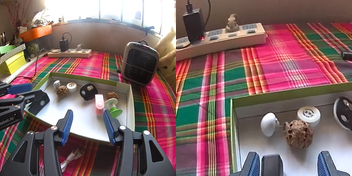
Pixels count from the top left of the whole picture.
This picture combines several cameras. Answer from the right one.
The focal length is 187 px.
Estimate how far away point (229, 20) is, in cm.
37.6
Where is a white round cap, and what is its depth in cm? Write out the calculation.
Position in the image: (309, 115)
Opposite edges: (299, 108), (319, 121)
Apparent span = sqrt((319 - 299)^2 + (121 - 108)^2) = 24 px
Real span: about 2.9 cm
Depth = focal length * real span / apparent span = 187 * 2.9 / 24 = 22.6 cm
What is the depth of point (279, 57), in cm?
34.5
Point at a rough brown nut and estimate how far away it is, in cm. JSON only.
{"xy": [299, 136], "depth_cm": 18.5}
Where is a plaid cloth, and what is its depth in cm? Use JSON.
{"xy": [191, 115], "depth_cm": 23.6}
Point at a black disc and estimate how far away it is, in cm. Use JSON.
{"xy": [346, 114], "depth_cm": 21.3}
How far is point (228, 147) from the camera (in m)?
0.20
